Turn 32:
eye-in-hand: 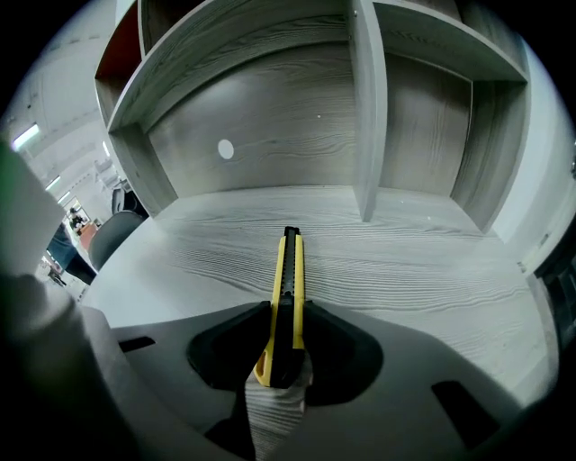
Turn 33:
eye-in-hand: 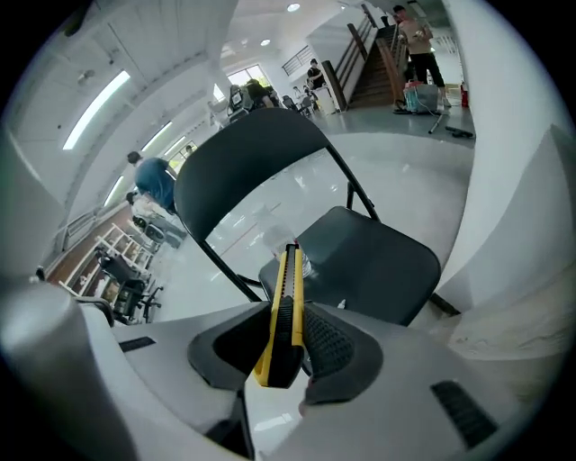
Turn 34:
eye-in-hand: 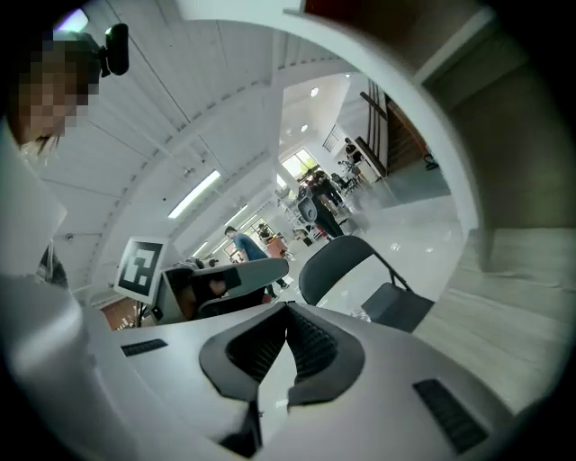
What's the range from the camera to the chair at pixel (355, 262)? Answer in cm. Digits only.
64.7
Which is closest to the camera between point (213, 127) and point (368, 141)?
point (213, 127)
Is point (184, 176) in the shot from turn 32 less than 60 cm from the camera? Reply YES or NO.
YES
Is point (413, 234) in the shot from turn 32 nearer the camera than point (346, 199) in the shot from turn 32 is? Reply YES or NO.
YES
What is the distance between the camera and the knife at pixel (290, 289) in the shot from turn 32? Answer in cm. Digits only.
11.5
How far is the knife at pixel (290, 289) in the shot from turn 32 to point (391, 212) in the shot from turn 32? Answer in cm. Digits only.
19.7
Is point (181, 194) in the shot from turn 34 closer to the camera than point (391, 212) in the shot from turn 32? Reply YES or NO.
NO
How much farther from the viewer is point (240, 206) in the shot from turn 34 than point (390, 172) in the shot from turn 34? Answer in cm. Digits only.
116.6
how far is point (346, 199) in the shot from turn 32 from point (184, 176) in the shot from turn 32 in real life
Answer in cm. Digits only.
48.9
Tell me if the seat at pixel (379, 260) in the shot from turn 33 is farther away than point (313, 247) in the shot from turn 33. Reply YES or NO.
NO
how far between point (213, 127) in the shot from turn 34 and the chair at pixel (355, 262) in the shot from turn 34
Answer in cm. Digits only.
248.5
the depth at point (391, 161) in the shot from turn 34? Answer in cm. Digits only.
298.1
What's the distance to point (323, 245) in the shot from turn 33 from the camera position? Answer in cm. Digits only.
40.0
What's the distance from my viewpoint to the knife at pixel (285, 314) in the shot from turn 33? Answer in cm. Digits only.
10.7
